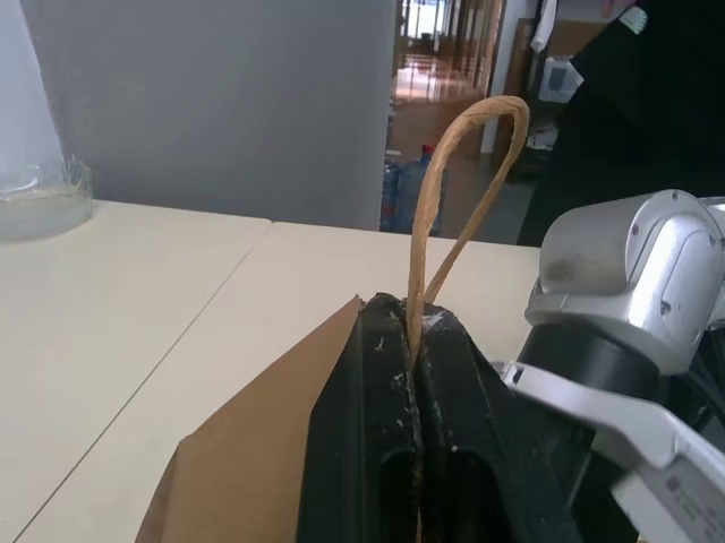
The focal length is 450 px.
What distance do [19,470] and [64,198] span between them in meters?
0.421

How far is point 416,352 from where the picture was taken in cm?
7.4

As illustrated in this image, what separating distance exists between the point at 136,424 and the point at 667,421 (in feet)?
1.086

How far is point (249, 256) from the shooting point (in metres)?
0.557

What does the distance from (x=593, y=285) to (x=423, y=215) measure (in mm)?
117

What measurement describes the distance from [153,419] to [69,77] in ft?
2.059

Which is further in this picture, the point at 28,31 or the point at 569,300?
the point at 28,31

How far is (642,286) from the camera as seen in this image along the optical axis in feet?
0.520

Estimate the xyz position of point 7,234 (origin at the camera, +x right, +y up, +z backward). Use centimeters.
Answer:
(-45.5, 4.9, -56.5)

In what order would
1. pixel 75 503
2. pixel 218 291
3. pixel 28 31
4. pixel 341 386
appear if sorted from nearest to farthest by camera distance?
1. pixel 341 386
2. pixel 75 503
3. pixel 218 291
4. pixel 28 31

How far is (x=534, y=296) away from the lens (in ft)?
0.648

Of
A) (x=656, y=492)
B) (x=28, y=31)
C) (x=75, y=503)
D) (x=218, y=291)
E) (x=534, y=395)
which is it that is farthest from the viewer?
(x=28, y=31)

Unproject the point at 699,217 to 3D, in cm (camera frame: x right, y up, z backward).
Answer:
(13.0, 2.1, -17.2)

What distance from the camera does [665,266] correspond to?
0.160 metres

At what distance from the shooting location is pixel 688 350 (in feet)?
0.535

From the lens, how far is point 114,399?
0.346 metres

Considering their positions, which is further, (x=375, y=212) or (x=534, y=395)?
(x=375, y=212)

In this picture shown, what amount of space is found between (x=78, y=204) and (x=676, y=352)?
2.312ft

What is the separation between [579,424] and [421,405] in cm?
10.1

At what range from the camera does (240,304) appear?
1.524 feet

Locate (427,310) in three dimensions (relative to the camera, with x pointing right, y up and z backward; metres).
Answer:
(0.012, -0.007, -0.083)

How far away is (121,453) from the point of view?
1.000 feet
